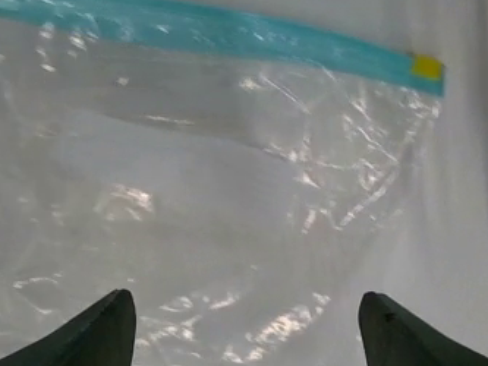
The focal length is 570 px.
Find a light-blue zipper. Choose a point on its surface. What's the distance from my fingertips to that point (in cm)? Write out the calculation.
Where the fingertips would meet: pixel (251, 309), depth ≈ 14.9 cm
Light-blue zipper: pixel (117, 16), depth ≈ 25.3 cm
Ahead = object depth − fingertip depth = 25.3 − 14.9 = 10.4 cm
Right of the fingertips ≈ -6.1 cm
Down from the fingertips ≈ -11.6 cm
Total distance = √(ahead² + right² + down²) = √(10.4² + (-6.1)² + (-11.6)²) = 16.7 cm
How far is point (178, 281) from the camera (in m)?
0.290
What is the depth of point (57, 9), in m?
0.250
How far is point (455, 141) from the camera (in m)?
0.279
